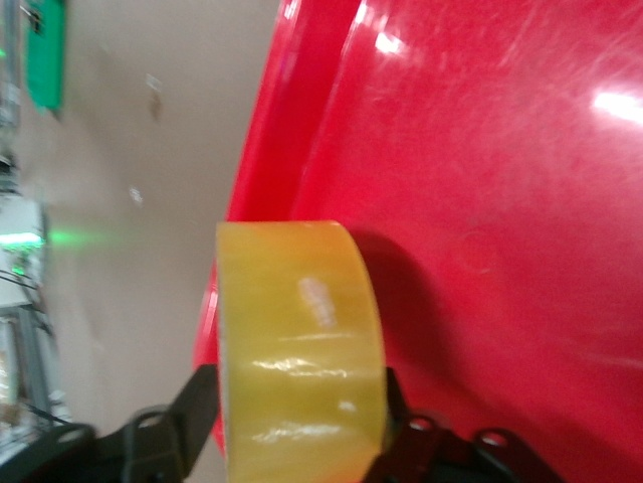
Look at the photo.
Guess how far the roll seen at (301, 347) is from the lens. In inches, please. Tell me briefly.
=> The z-distance from the camera to the roll seen at (301, 347) is 4.6 in.
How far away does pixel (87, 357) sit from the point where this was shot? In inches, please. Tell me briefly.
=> The estimated depth of pixel (87, 357) from the camera is 27.1 in.
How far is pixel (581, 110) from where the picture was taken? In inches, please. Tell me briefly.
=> Seen from the camera, pixel (581, 110) lies at a depth of 4.8 in.
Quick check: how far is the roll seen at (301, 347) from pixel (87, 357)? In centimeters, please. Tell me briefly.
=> The distance separating the roll seen at (301, 347) and pixel (87, 357) is roughly 72.9 cm.
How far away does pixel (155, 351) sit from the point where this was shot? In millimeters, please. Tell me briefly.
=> In camera coordinates, pixel (155, 351) has a depth of 426 mm.
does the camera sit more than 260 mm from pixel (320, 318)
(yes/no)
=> No.
